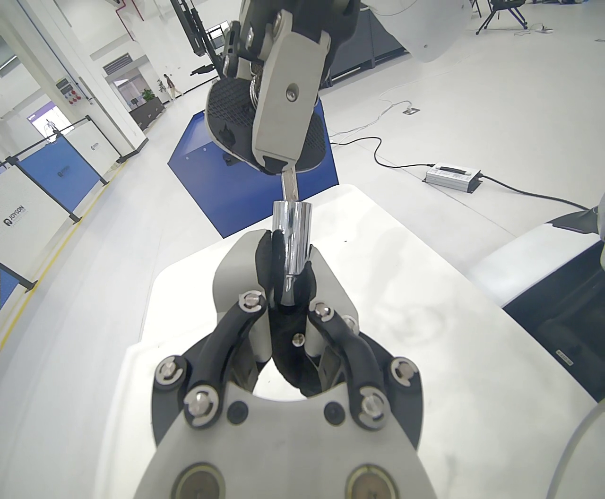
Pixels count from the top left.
- What is the depth value of the spot at pixel (255, 199)? Answer in a sentence.
- The spot at pixel (255, 199) has a depth from the camera of 659 mm.
- How far away from the viewer does the spot at pixel (504, 182) sit? Answer in a sentence.
- The distance between the camera and the spot at pixel (504, 182) comes out to 1203 mm.
- Give the depth of the spot at pixel (73, 255) relative to the camera. Answer in a sentence.
- The scene depth at the spot at pixel (73, 255) is 2570 mm.
